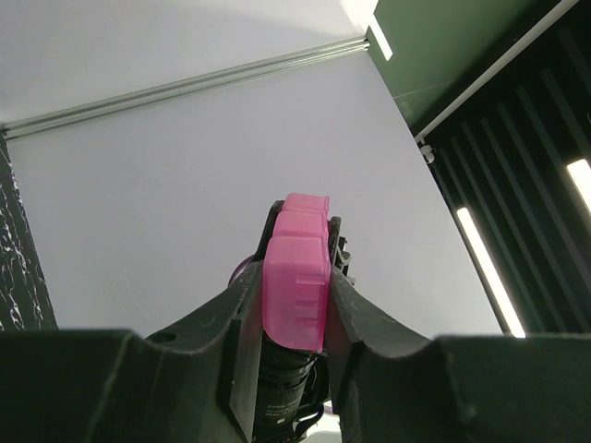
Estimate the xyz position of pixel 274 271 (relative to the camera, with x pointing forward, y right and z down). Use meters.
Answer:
(0.123, -0.008, 0.016)

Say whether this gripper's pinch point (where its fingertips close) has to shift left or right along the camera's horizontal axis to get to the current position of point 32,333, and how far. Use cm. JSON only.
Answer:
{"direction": "left", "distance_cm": 2.4}

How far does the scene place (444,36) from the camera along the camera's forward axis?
7.825ft

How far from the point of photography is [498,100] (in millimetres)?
2759

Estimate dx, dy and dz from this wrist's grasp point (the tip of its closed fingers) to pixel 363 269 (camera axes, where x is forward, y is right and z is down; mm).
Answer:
(731, 164, 91)

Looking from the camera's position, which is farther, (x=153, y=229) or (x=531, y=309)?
(x=531, y=309)

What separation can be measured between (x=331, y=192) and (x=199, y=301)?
41.6cm

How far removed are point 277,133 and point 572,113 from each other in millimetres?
2362

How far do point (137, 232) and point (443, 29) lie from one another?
236.4 cm

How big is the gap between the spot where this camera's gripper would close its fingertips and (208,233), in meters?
0.728

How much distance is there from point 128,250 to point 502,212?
9.426 ft

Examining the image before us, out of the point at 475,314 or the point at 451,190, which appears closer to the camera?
the point at 475,314

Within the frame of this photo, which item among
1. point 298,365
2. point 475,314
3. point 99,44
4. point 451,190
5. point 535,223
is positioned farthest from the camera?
point 451,190

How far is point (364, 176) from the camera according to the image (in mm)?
941

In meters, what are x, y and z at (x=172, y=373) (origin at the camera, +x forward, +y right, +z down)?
(0.045, -0.016, 0.019)

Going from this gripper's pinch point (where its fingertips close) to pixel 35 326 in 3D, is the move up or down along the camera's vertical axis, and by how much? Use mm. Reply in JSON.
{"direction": "down", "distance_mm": 157}

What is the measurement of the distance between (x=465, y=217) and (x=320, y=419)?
306.1 centimetres

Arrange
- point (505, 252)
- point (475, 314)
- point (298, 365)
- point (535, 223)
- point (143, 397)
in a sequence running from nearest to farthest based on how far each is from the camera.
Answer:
point (143, 397), point (298, 365), point (475, 314), point (535, 223), point (505, 252)

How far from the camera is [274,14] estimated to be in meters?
0.808

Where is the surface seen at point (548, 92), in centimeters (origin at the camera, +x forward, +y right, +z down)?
(242.2, 171.6, -90.0)

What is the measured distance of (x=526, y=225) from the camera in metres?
2.705

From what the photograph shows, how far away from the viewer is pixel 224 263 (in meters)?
0.838

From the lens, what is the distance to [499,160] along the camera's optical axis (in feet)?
9.222

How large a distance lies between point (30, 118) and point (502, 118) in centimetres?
296.0

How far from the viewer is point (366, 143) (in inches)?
38.01

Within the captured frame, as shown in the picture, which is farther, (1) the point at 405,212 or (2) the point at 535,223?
(2) the point at 535,223

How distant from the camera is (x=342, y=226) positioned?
2.955 feet
